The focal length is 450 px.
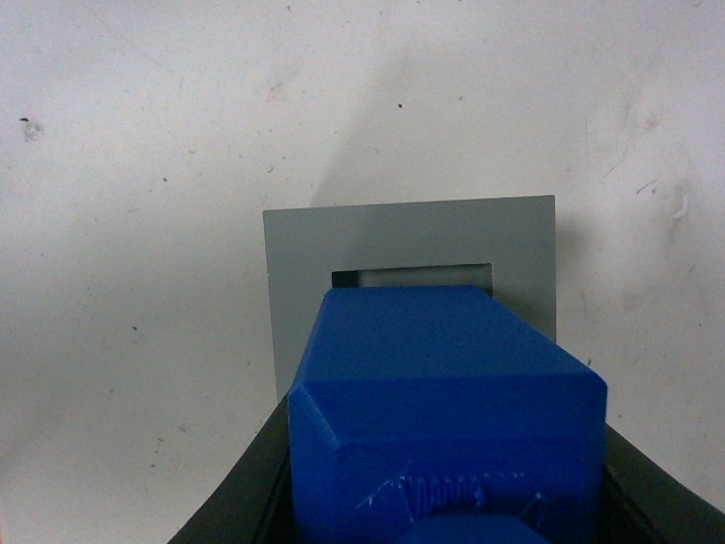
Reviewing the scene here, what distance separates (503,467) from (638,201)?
0.203 m

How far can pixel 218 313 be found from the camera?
0.223m

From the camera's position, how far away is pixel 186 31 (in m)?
0.212

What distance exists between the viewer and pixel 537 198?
5.52 inches

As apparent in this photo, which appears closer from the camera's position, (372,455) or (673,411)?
(372,455)

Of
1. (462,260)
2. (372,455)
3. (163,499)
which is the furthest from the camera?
(163,499)

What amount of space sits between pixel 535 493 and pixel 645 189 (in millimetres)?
204

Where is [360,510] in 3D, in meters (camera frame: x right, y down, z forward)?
(0.000, 0.032, 0.062)

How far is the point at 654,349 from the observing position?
8.85 inches

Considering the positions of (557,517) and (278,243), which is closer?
(557,517)

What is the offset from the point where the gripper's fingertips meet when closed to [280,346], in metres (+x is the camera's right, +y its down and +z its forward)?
(-0.035, 0.000, 0.045)

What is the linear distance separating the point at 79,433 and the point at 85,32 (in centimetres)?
19.8

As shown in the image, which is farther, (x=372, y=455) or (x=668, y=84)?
(x=668, y=84)

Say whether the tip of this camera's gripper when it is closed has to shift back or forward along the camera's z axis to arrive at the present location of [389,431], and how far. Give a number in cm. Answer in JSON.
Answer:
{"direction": "back", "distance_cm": 3.9}

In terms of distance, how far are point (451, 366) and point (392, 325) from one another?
0.090 ft

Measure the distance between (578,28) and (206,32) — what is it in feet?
0.576

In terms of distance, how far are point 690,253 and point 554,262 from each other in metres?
0.128

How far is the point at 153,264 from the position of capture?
22.1 centimetres

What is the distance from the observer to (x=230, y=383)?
226 millimetres

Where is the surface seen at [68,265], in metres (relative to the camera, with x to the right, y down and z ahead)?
(-0.146, -0.006, 0.221)

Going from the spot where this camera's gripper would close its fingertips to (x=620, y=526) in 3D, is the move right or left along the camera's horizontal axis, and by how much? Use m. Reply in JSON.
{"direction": "right", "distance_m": 0.030}

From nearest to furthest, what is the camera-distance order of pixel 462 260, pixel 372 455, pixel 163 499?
1. pixel 372 455
2. pixel 462 260
3. pixel 163 499

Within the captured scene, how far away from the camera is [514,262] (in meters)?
0.142

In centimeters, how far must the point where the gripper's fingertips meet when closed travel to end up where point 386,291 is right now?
4.0

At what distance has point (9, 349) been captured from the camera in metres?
0.225

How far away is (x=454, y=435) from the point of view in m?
0.062

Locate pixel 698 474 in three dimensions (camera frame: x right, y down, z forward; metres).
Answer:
(0.173, 0.102, 0.231)
